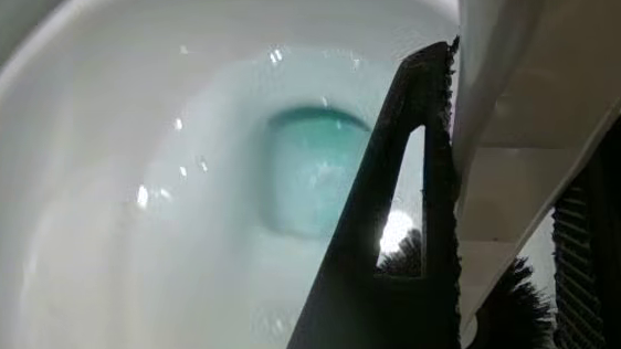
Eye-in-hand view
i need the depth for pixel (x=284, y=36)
37.3 cm

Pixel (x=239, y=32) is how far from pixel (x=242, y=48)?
1.2 cm

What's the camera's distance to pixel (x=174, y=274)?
40.1 cm

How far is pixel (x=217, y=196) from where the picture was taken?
41.4 cm

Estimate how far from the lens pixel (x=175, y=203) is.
40.3 cm

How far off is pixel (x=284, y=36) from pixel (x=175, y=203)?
10.9 cm

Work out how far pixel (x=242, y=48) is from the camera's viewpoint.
37.8 cm

